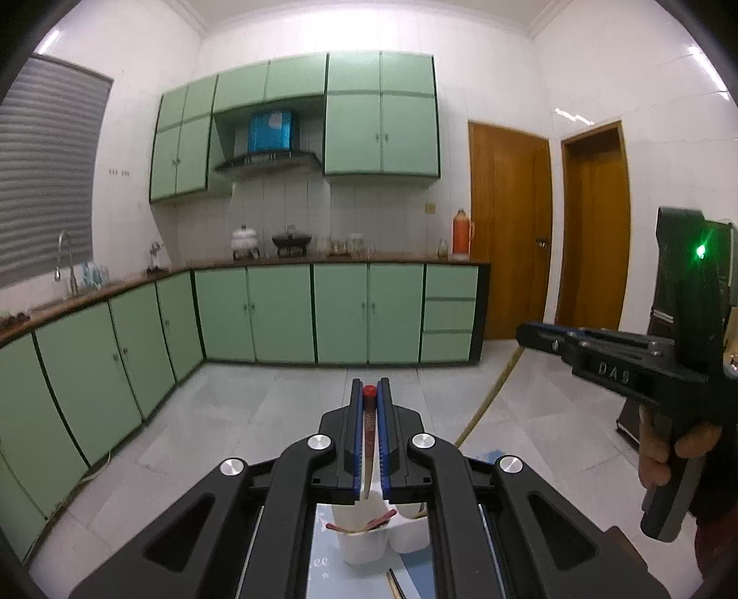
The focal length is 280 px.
1. how far is point (392, 194) from point (536, 379) in real life
Use centimeters. Return JSON.
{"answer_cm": 185}
2. Is point (245, 422) farther from the camera than point (536, 379), or is it the other way around? Return JSON.
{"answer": "point (536, 379)"}
3. Give me the depth of point (145, 436). Use centimeters. Return JSON.
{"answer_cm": 108}
4. depth from camera for point (198, 260)
Use centimeters. Return JSON.
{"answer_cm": 230}
5. What distance is point (229, 347) from the camera at? Use centimeters. Return JSON.
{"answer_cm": 198}
6. What depth does the camera see point (392, 194) at? Use centimeters. Return JSON.
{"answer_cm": 219}
7. What's the distance from my viewpoint to point (207, 468)? Use centimeters. Return JSON.
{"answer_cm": 100}
